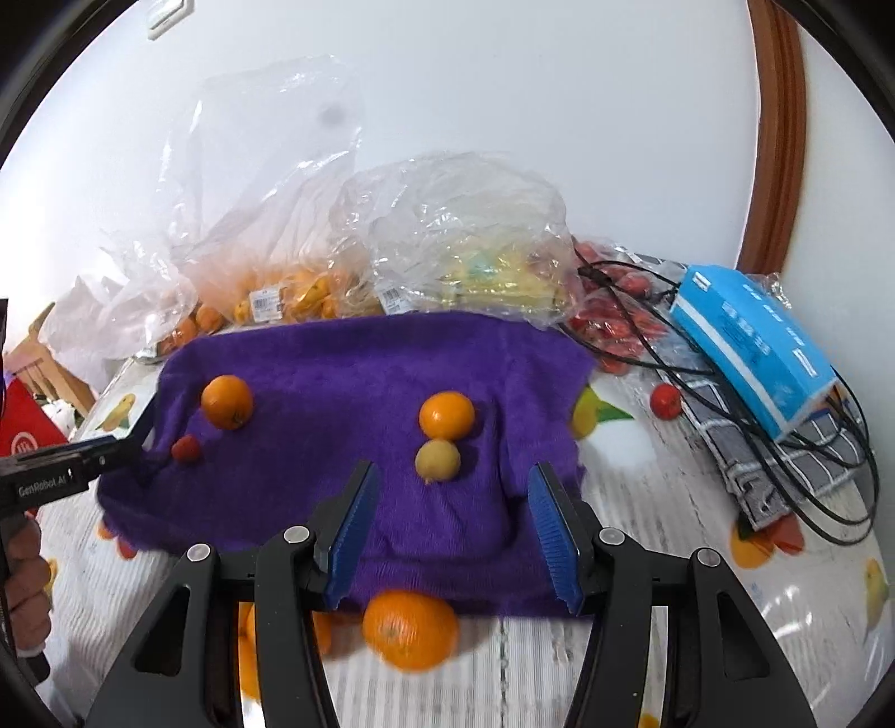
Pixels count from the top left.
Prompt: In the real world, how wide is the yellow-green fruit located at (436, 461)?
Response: 2.5 cm

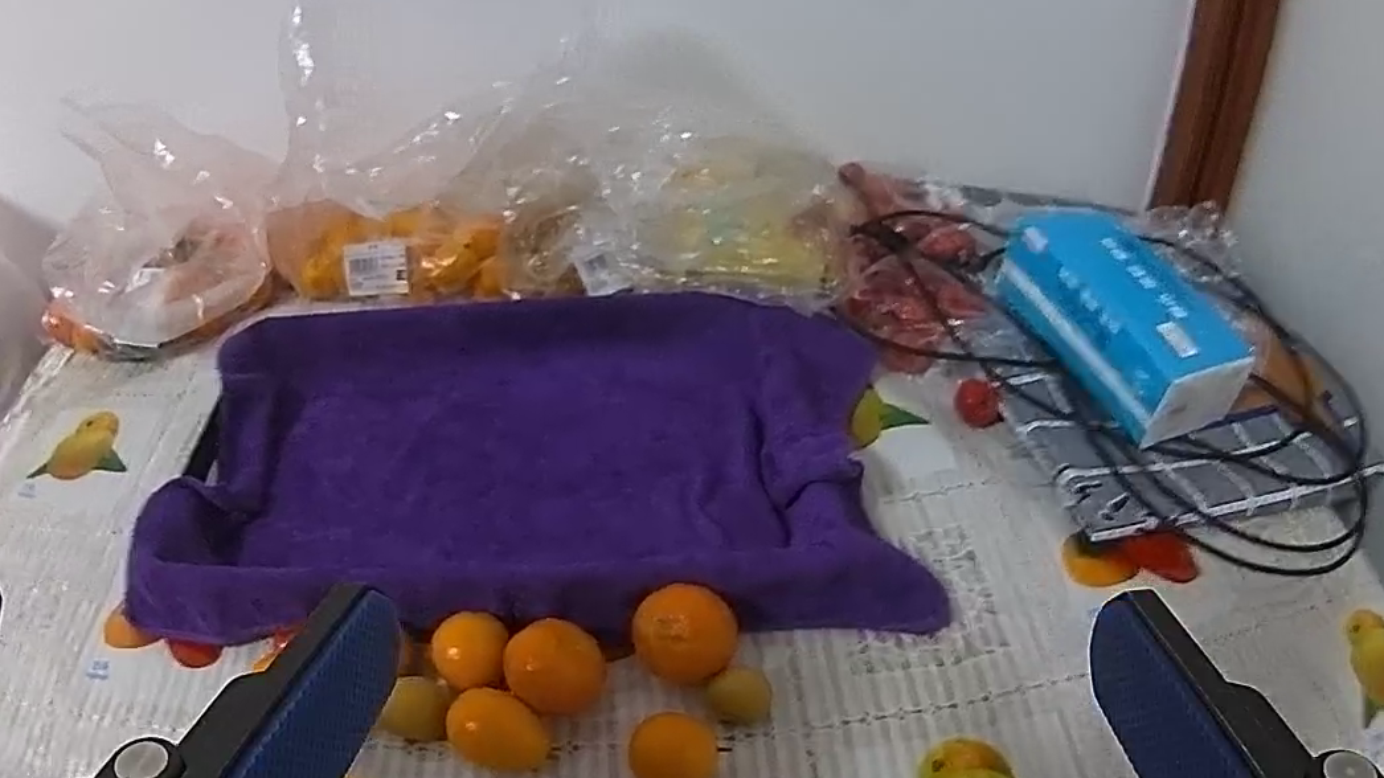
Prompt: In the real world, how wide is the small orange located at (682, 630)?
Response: 4.2 cm

